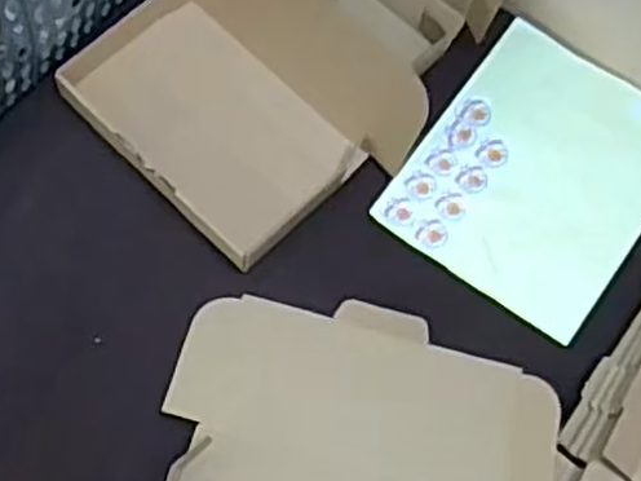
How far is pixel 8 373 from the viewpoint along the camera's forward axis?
597 millimetres

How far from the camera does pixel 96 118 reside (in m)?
0.639

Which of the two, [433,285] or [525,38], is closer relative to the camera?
[433,285]

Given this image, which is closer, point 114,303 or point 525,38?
point 114,303

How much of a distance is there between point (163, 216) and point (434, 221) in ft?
0.644

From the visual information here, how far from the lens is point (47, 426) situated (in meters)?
0.582

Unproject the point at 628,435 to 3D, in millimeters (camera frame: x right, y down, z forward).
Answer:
(192, 123, 579)

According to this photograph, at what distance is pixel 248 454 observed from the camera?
57.1 centimetres

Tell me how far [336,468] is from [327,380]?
5.8 cm

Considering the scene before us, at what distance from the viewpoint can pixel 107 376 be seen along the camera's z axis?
23.24 inches

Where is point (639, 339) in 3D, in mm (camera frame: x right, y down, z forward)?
(210, 66, 614)

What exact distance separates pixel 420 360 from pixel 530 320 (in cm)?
8.5

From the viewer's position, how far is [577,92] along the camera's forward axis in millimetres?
709

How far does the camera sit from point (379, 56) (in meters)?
0.603

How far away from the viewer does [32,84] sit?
0.648 metres

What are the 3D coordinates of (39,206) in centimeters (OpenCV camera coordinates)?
(-20.4, -2.5, 63.0)

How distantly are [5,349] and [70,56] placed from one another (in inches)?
8.92

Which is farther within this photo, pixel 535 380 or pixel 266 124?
pixel 266 124

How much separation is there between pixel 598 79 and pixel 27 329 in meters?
0.470

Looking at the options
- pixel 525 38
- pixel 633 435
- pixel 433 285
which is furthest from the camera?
pixel 525 38

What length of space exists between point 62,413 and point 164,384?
0.237ft

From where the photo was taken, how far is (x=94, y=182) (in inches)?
24.83

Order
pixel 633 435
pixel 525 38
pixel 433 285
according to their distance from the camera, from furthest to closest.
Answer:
pixel 525 38 → pixel 433 285 → pixel 633 435
